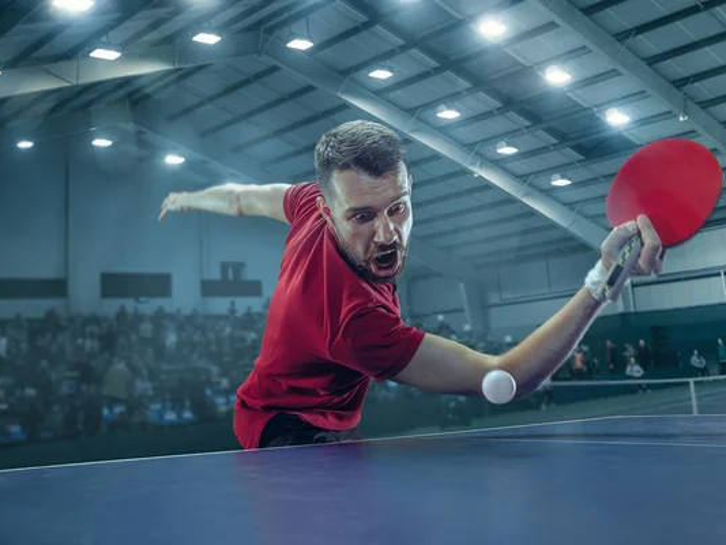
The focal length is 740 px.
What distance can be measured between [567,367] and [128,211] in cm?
885

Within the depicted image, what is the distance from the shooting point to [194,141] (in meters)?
14.4

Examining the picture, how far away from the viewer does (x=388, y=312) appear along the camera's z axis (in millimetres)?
1743

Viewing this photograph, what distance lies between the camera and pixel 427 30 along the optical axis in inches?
406

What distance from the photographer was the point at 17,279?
41.9ft

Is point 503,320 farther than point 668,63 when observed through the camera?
Yes

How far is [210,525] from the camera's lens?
97cm

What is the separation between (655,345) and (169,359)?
859cm

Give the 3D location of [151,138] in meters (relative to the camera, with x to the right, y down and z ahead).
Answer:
(-4.06, -2.58, 14.21)

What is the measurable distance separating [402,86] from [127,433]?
7391 mm

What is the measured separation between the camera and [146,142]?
14451 mm

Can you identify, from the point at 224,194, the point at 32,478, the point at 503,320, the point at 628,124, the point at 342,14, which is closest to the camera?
the point at 32,478

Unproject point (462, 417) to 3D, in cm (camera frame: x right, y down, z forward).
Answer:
(123, 179, 908)

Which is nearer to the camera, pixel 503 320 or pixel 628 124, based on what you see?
pixel 628 124

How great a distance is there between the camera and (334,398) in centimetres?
212

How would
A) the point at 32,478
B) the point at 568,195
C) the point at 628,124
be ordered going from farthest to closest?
the point at 568,195, the point at 628,124, the point at 32,478

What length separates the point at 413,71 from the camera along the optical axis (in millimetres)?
11443

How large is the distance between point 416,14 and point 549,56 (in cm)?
209

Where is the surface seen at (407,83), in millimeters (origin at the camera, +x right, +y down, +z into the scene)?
(720, -3020, 11772)

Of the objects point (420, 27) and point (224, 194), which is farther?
point (420, 27)

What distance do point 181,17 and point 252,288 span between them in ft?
21.9

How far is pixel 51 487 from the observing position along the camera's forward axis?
1490mm

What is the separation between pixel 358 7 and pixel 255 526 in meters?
9.81
